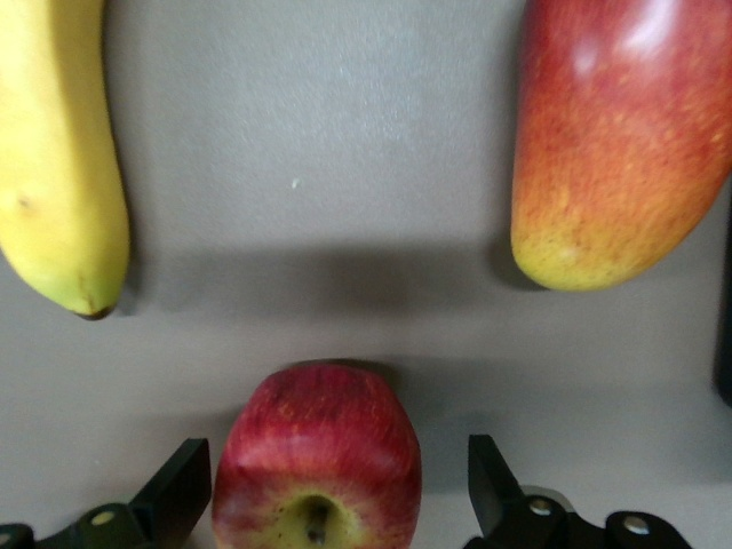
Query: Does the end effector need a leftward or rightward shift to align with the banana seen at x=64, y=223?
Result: Left for the banana seen at x=64, y=223.
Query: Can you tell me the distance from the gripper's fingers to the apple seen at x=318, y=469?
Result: The apple seen at x=318, y=469 is 41 mm away.
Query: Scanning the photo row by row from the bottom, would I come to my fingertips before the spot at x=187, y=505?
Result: No.
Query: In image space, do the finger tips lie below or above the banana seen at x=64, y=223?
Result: In the image, the finger tips are below the banana seen at x=64, y=223.
